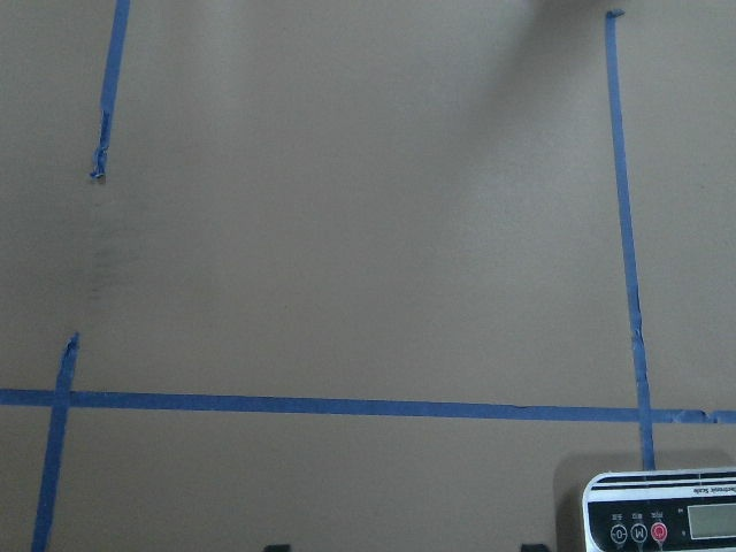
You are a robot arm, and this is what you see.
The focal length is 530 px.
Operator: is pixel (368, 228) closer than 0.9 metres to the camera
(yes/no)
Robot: Yes
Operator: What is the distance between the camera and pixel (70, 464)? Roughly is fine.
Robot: Approx. 0.33 metres
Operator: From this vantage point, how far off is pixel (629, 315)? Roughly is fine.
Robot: Approx. 0.41 metres
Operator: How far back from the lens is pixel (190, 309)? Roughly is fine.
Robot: Approx. 0.36 metres
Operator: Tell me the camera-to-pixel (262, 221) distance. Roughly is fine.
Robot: Approx. 0.38 metres
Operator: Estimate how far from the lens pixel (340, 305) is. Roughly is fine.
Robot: Approx. 0.38 metres
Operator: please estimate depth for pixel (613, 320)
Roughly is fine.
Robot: Approx. 0.41 metres
